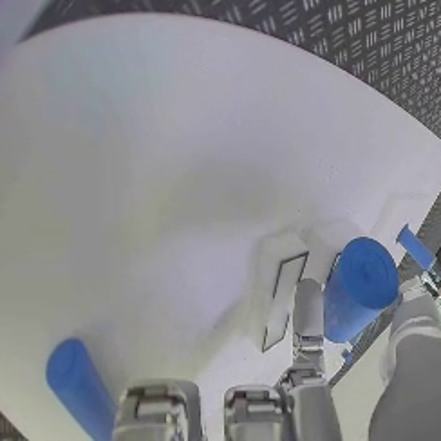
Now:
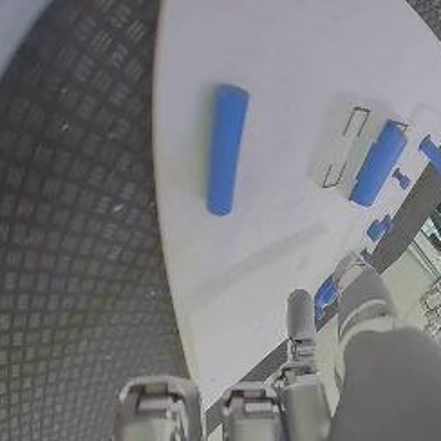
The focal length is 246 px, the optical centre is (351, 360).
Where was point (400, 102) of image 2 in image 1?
[365, 206]
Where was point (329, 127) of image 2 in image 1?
[256, 286]
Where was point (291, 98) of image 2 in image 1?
[180, 289]
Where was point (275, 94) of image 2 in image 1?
[152, 300]
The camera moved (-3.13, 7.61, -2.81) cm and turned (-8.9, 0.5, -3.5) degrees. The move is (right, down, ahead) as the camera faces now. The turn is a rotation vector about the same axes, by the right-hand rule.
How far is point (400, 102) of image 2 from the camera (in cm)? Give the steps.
Same point in image 1: (365, 206)
Lens distortion: too large to triangulate
Depth by eye ≈ 16.5 cm
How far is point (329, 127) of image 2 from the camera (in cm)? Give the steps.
Same point in image 1: (256, 286)
Lens distortion: too large to triangulate
Depth by eye ≈ 13.7 cm
